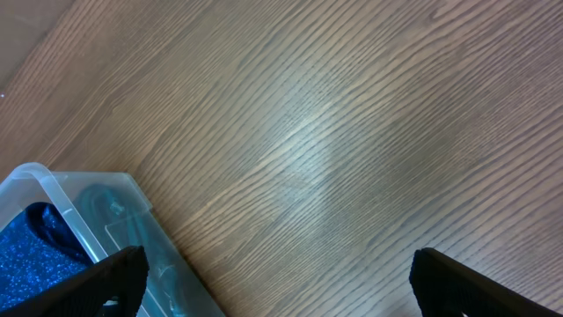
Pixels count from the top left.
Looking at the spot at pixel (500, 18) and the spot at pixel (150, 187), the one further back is the spot at pixel (150, 187).
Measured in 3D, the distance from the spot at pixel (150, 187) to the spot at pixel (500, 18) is 48.6 cm.
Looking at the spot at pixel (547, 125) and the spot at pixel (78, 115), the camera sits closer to the spot at pixel (547, 125).
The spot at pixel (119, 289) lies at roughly 8.0 cm from the camera.
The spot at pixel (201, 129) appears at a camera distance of 39.7 cm.
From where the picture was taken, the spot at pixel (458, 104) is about 32.4 cm away.
